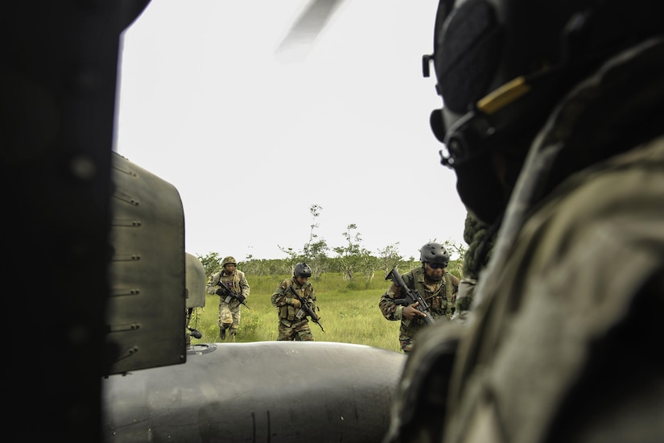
depth from camera for the olive drab metal panel at x=145, y=271

291cm

